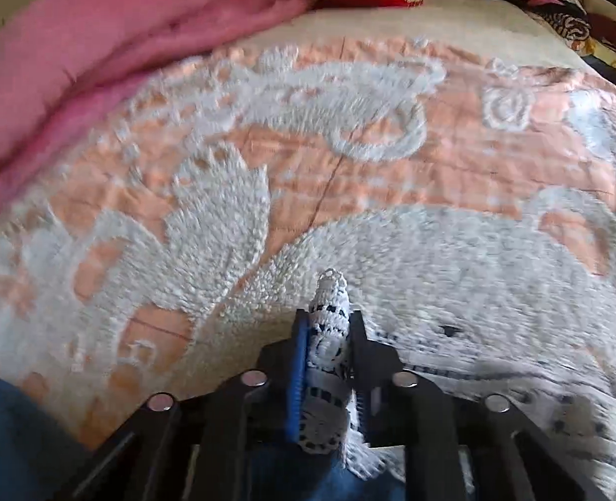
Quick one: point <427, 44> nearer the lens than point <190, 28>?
yes
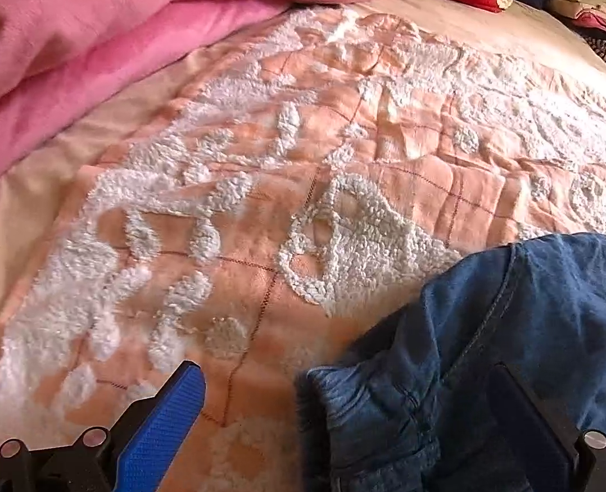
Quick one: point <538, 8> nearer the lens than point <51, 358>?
no
